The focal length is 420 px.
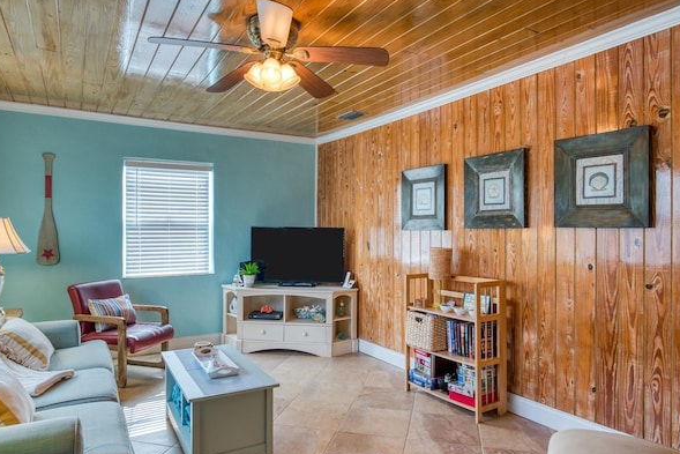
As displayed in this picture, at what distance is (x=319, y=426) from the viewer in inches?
112

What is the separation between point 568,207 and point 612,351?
89 cm

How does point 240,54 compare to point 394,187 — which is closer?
point 240,54

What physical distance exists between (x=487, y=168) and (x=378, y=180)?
1.41 metres

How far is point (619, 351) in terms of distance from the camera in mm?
2456

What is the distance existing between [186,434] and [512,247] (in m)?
2.45

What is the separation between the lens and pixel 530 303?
296cm

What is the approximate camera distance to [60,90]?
3.53 metres

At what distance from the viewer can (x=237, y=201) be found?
4965mm

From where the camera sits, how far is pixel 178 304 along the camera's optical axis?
4617 mm

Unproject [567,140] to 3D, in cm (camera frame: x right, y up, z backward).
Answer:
(144, 55, -269)

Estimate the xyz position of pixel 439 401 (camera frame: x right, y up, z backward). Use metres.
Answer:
(0.77, -1.35, -3.30)

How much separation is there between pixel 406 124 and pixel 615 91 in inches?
73.2

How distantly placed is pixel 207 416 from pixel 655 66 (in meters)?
3.07

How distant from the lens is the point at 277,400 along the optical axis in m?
3.29

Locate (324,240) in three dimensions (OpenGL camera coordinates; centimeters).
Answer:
(-17, -15, -470)

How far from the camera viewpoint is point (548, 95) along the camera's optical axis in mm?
2835

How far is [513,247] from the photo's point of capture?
10.1ft

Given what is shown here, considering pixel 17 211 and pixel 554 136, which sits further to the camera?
pixel 17 211

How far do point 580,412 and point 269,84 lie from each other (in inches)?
107
